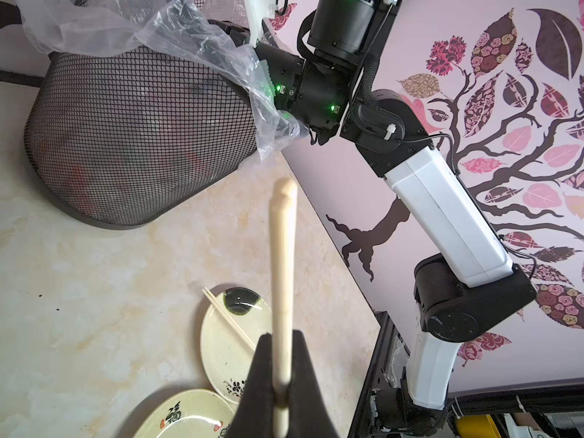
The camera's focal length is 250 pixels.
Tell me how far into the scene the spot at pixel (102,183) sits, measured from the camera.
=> 24.9cm.
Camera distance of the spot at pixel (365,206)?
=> 83.1cm.
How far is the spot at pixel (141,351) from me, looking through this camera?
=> 28.7cm.
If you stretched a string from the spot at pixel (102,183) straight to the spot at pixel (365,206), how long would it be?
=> 73.2cm.
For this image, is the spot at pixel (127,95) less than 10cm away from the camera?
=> No.
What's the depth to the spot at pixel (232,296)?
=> 40.5cm.
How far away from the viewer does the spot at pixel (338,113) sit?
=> 24.8cm.
